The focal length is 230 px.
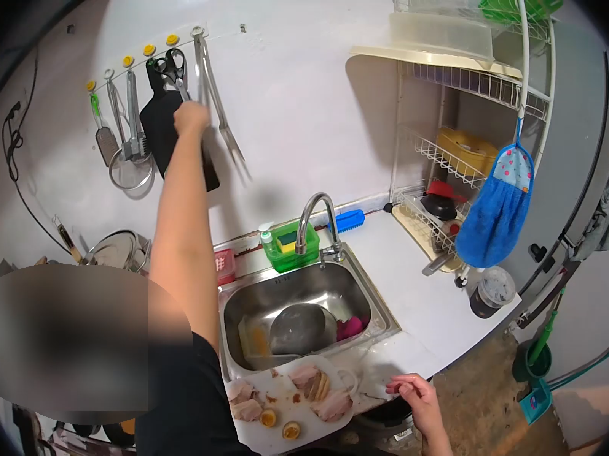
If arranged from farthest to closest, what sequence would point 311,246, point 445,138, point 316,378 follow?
point 311,246 > point 445,138 > point 316,378

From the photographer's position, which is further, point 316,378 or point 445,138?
point 445,138

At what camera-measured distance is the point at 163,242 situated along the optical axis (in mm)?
198

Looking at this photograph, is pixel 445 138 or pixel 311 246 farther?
pixel 311 246

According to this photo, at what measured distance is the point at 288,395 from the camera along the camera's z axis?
1.373 ft

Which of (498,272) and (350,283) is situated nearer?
(498,272)

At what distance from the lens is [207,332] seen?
6.94 inches

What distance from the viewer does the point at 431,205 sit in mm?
720

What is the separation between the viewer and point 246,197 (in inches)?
25.84

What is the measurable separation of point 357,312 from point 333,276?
0.14m

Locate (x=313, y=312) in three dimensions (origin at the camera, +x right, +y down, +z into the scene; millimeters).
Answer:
(27, 254, 673)

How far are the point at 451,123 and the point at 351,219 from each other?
516 mm

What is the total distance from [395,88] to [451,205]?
0.43 metres

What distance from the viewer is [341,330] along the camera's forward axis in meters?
0.69

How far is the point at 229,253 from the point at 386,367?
0.57 meters

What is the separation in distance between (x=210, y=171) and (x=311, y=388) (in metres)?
0.54

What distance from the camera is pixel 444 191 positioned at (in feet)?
2.51

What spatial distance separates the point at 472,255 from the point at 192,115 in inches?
25.95

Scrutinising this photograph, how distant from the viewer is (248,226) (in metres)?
0.73

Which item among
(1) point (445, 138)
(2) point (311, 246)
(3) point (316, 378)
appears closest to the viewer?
(3) point (316, 378)

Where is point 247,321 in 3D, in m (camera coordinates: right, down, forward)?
(-0.186, 0.302, 0.702)

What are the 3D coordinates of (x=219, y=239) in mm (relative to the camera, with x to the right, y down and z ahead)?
(-277, 35, 722)

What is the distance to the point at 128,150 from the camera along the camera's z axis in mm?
420
